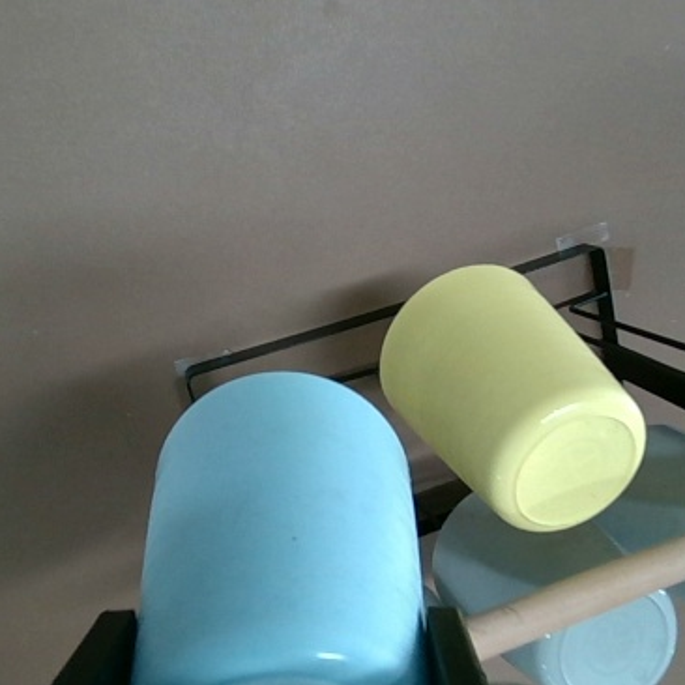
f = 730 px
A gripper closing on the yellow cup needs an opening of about 0.06 m.
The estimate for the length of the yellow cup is 0.10 m.
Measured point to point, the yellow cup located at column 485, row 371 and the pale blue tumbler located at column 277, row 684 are 0.15 m apart.
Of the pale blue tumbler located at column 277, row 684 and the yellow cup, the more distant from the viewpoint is the yellow cup.
